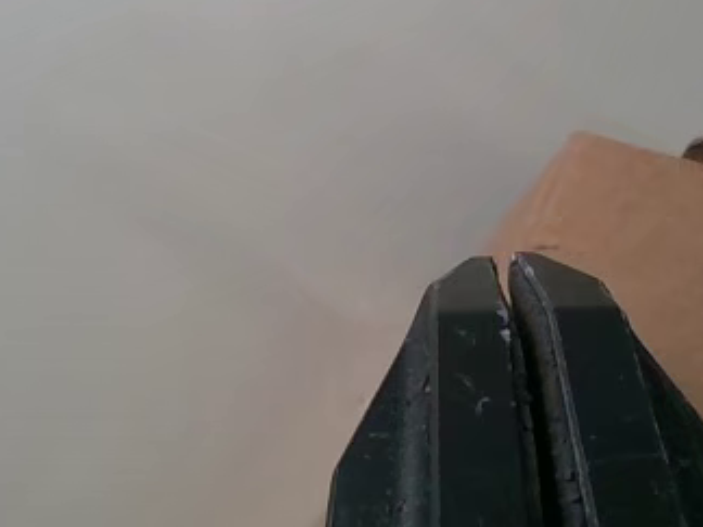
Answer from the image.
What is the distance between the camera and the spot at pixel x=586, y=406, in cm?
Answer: 6.4 centimetres.
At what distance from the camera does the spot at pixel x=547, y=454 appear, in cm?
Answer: 6.4 centimetres.
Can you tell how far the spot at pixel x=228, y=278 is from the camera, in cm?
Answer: 18.0 centimetres.
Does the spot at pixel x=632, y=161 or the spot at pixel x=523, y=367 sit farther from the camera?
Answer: The spot at pixel x=632, y=161.
